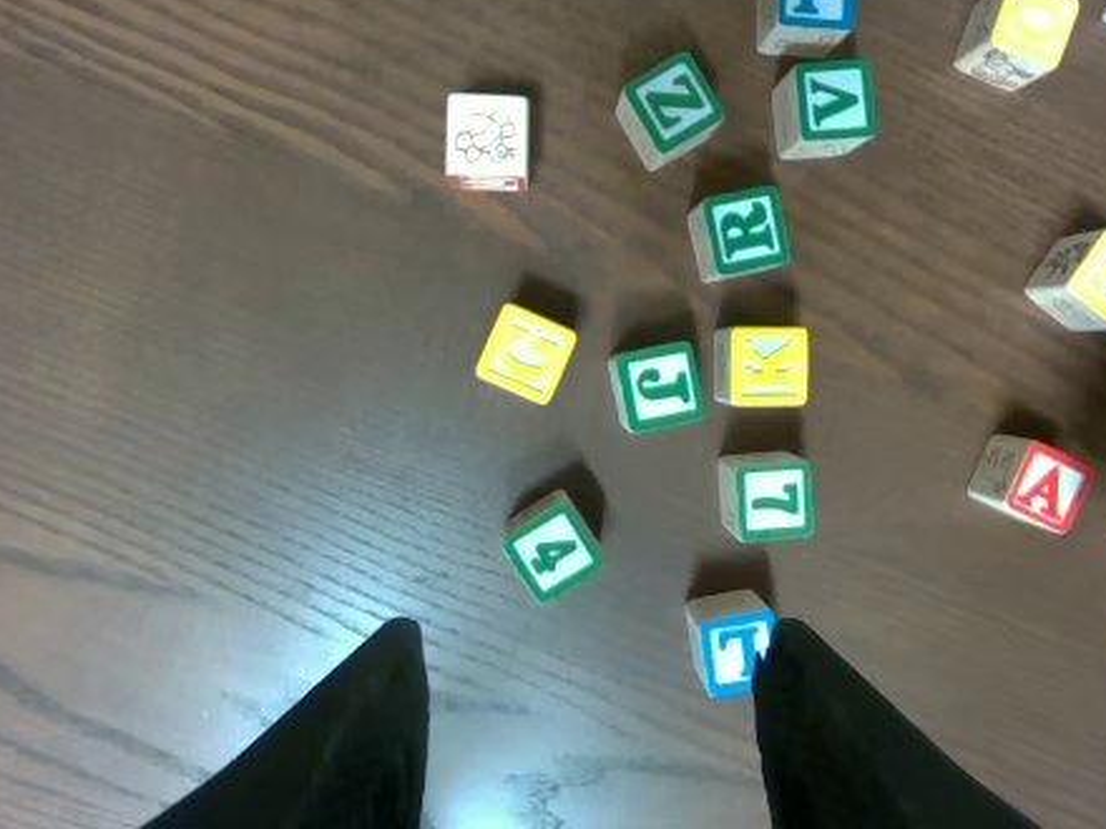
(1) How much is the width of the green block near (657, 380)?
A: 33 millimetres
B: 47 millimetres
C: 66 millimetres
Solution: A
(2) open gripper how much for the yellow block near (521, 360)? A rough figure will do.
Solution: 31 millimetres
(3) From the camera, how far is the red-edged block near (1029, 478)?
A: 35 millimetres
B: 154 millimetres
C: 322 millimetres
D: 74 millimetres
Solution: C
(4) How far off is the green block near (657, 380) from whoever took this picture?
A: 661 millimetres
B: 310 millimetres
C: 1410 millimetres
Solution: B
